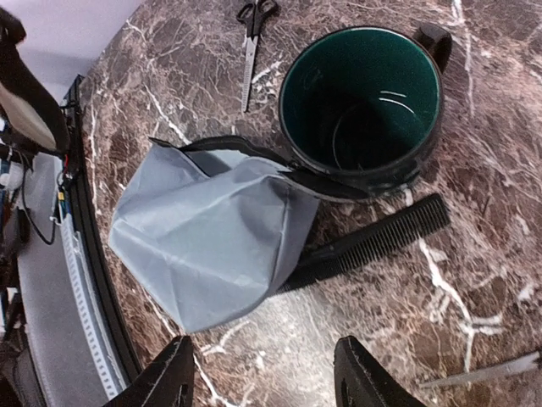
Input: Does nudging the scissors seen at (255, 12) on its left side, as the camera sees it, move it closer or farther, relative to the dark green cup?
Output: closer
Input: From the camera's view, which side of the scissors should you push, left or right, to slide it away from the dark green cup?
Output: right
